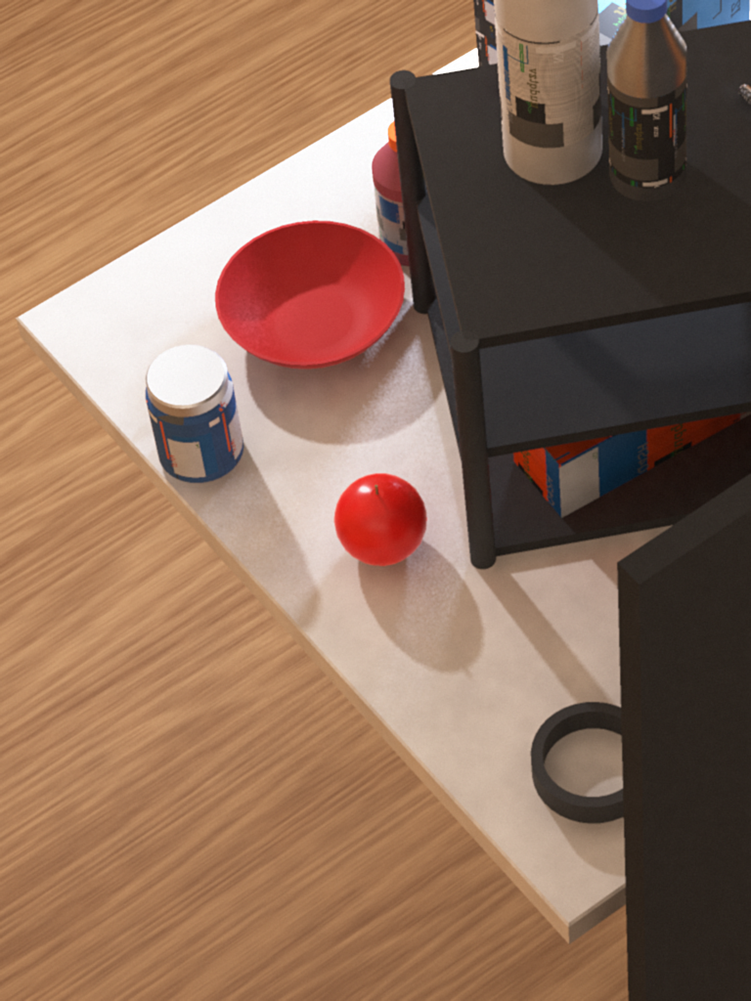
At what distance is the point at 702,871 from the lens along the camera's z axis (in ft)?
6.656

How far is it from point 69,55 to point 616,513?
1752mm

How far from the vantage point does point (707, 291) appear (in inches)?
86.93

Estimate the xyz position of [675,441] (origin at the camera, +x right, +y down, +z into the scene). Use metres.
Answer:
(0.243, -0.048, 2.431)

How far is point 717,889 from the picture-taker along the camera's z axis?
2.064 meters

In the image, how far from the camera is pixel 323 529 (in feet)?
8.022

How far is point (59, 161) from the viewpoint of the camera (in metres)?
3.835

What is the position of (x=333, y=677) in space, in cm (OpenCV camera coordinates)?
(-3.3, 14.1, 237.8)

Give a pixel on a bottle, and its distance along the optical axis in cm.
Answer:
(646,104), 218.3 cm

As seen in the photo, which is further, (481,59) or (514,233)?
(481,59)

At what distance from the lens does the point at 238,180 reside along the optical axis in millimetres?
3791

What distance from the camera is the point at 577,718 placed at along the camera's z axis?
2295mm

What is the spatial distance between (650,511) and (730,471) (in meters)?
0.076

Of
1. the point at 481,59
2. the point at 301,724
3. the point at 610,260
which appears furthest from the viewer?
the point at 301,724

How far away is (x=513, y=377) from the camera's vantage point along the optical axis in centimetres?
234.2

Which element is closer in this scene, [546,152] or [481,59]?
[546,152]

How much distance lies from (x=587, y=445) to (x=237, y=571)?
0.308 m

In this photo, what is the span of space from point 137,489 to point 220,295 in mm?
974
